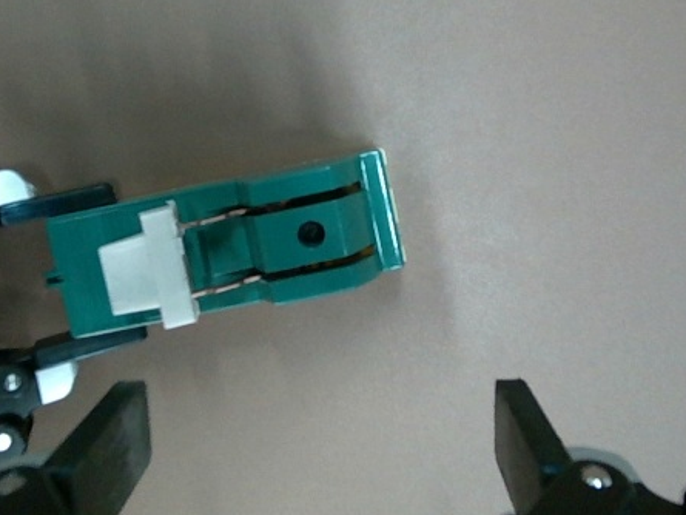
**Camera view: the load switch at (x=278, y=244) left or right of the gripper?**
Left.

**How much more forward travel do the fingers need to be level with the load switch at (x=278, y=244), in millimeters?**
32 mm.

